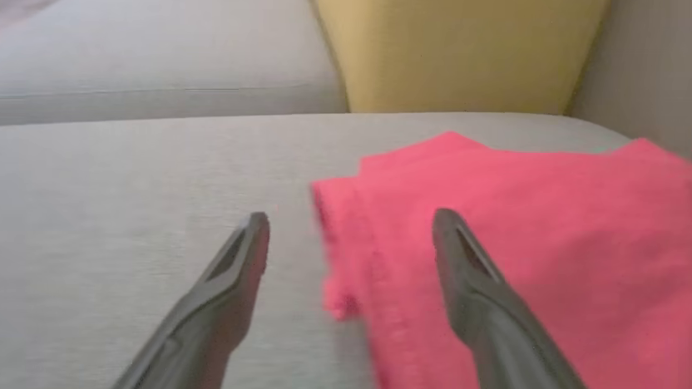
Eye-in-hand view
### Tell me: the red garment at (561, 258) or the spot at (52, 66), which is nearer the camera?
the red garment at (561, 258)

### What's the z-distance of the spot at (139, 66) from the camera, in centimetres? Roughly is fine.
56 cm

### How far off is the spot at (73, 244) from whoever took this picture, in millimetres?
240 mm

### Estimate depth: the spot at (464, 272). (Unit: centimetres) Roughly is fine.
9 cm

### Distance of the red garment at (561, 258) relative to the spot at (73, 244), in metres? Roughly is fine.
0.26 m

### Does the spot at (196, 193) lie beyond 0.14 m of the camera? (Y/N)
Y

